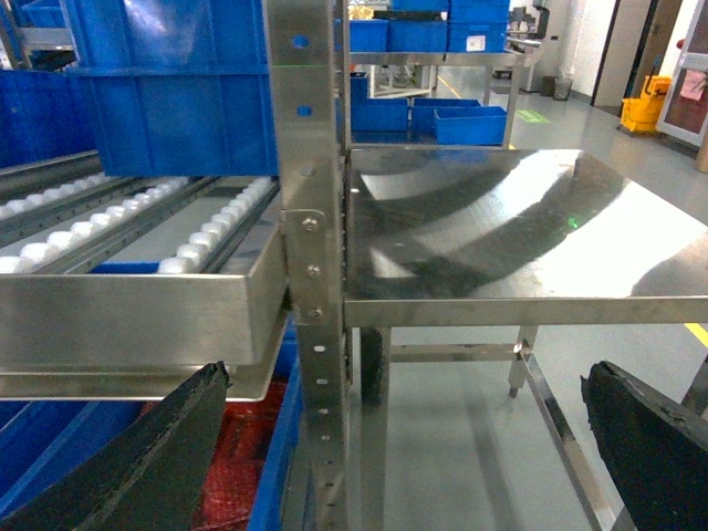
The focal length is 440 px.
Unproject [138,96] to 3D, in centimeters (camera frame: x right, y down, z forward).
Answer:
(-35.1, -28.0, 69.5)

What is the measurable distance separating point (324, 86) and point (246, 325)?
7.55 inches

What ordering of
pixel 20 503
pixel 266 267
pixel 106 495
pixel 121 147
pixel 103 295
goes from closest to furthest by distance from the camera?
pixel 106 495
pixel 103 295
pixel 266 267
pixel 20 503
pixel 121 147

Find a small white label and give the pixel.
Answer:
(478, 43)

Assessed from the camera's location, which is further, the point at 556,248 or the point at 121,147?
the point at 121,147

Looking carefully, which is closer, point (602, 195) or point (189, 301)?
point (189, 301)

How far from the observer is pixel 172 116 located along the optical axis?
2.323ft

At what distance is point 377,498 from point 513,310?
41.0 cm

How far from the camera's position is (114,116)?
711 millimetres

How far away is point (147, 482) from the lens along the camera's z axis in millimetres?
68

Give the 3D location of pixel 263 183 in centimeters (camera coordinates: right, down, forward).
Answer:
(-15.8, -14.7, 71.0)

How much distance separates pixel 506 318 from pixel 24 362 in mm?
446

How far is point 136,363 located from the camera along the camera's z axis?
0.30m

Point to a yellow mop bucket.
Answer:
(644, 99)

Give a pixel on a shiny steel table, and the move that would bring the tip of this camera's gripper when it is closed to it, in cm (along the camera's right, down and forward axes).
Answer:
(498, 222), offset (19.9, -10.3, 58.2)

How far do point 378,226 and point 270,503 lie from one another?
42.1 cm

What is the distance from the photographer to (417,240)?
632 millimetres

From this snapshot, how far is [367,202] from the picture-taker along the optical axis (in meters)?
0.75

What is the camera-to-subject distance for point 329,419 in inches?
21.77

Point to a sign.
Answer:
(693, 84)

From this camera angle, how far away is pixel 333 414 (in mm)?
549
